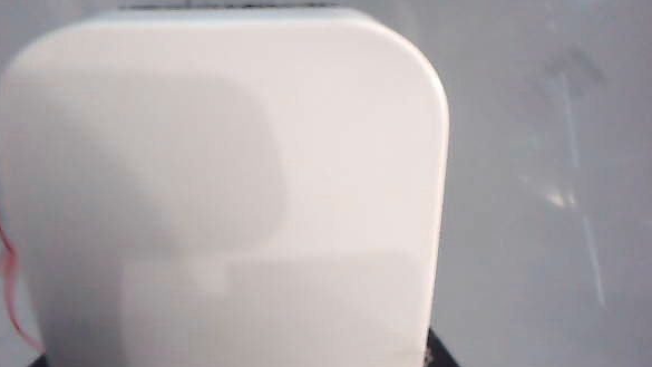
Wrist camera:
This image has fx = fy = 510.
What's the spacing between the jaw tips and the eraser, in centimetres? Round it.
3 centimeters away.
